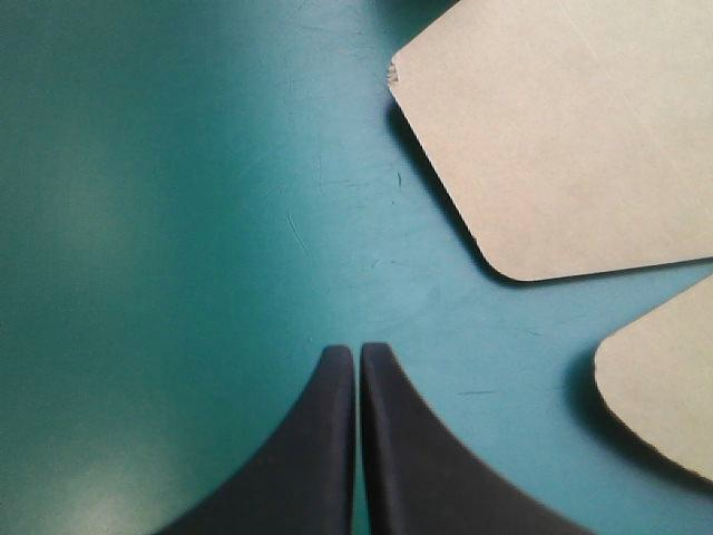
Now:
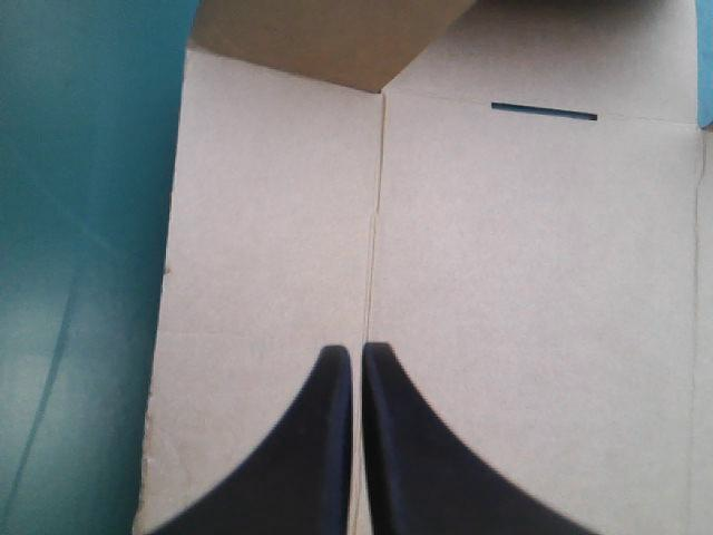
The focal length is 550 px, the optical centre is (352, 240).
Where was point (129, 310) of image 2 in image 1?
[98, 59]
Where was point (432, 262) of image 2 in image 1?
out of view
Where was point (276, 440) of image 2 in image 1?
on the gripper
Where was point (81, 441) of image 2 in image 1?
[52, 167]
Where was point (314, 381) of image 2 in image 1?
on the gripper
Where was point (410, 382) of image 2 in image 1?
on the gripper
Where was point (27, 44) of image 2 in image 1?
out of view
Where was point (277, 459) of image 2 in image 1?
on the gripper
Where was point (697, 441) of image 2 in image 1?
out of view
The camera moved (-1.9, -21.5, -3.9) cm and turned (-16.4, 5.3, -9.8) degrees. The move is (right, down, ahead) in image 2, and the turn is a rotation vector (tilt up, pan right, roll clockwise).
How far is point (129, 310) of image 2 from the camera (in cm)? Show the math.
Same point in image 1: (98, 59)
Lens distortion: small
Corrected for the turn = (98, 59) rotated by (16.4, -5.3, 9.8) degrees = (40, -214)
Disparity in y = -214 − 310 = -524 px
Pixels from centre = -214 − 240 = -454 px
Depth = (focal length × move down − pixels from centre × move ahead) / disparity = (550 × (-21.5) − (-454) × (-3.9)) / (-524) = (-11825 − 1770.6) / (-524) = -13595.6 / (-524) = 25.9 cm
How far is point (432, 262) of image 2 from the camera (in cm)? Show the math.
Same point in image 1: out of view, so can't triangulate
Depth by eye ≈ 27.5 cm
